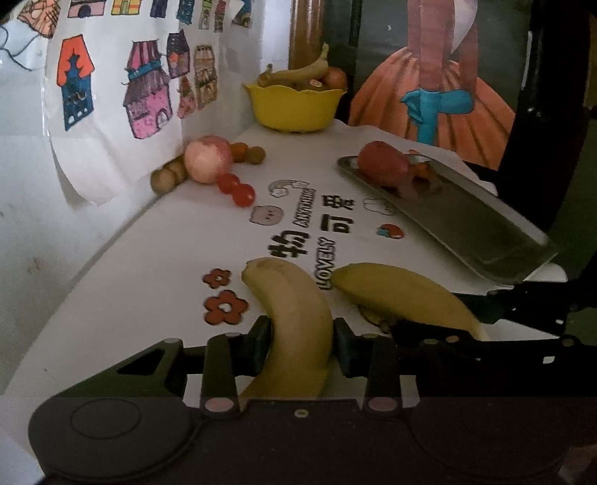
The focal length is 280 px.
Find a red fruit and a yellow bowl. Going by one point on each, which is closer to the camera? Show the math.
Red fruit: pixel (243, 194), depth ≈ 28.5 cm
Yellow bowl: pixel (283, 108), depth ≈ 47.8 cm
Depths: 28.5 < 47.8
Closer: red fruit
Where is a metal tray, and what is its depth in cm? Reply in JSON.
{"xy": [502, 246], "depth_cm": 26.8}
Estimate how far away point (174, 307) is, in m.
0.181
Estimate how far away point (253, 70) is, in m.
0.537
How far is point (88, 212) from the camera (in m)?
0.198
